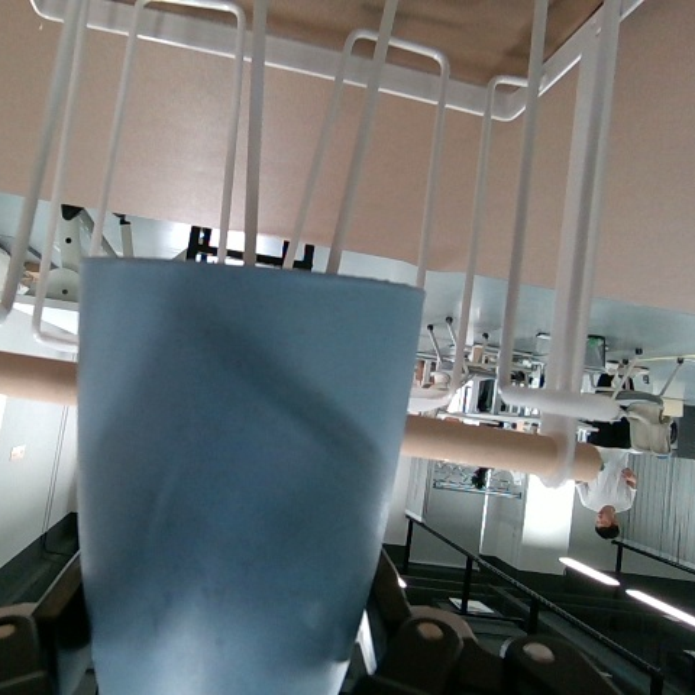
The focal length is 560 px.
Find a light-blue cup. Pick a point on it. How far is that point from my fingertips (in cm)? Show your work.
Where the fingertips would meet: at (234, 566), depth ≈ 16.4 cm
Light-blue cup: at (243, 391), depth ≈ 10.3 cm
Forward = object depth - fingertip depth = 10.3 - 16.4 = -6.1 cm
Right of the fingertips ≈ 0.6 cm
Down from the fingertips ≈ -5.5 cm
Distance = √(forward² + right² + down²) = √((-6.1)² + 0.6² + (-5.5)²) = 8.2 cm
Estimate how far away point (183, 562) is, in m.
0.110
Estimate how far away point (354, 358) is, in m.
0.105
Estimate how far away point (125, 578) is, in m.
0.115
